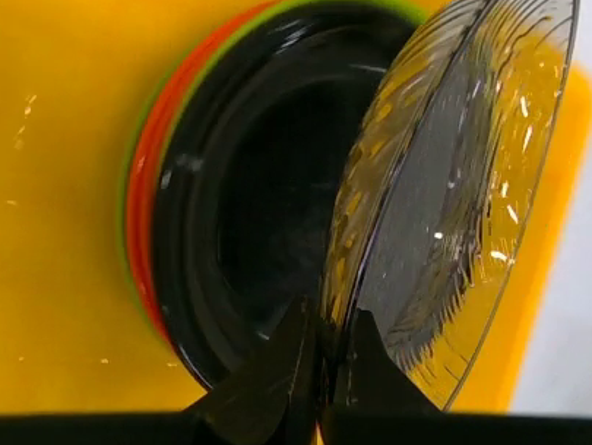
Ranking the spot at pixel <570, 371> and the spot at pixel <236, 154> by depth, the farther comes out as the spot at pixel <570, 371>.
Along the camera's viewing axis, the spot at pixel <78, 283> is 20.1 centimetres out.
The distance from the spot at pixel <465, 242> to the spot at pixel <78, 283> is 13.1 centimetres.
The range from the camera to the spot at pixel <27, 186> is 18.7 centimetres.
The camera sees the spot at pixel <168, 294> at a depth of 17.6 centimetres.
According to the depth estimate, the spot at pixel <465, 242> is 18.5 centimetres from the camera.
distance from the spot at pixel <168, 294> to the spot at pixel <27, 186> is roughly 5.7 centimetres
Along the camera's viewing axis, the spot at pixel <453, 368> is 19.6 centimetres out.
